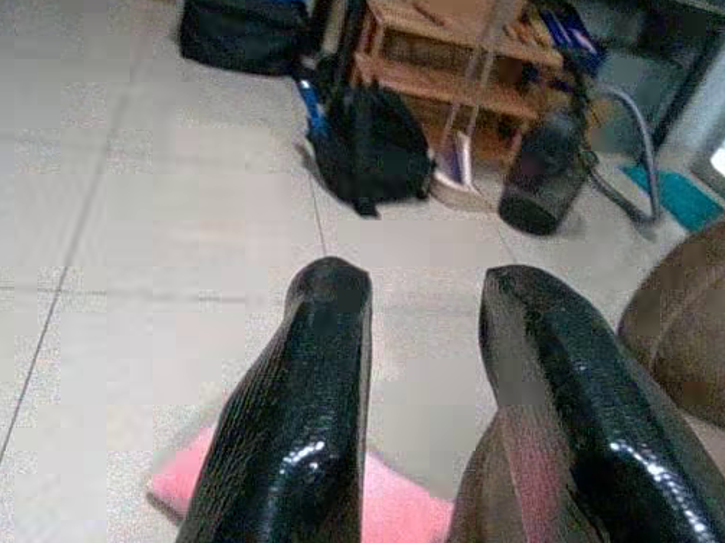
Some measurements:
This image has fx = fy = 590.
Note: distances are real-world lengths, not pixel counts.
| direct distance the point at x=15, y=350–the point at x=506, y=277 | 106 centimetres |
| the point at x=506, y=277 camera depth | 10 centimetres |
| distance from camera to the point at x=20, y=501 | 81 centimetres |
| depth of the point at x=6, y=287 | 106 centimetres |
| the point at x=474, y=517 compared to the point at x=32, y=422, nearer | the point at x=474, y=517 |
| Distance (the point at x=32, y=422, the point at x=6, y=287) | 30 centimetres |
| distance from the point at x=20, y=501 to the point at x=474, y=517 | 60 centimetres |
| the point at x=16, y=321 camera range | 101 centimetres |
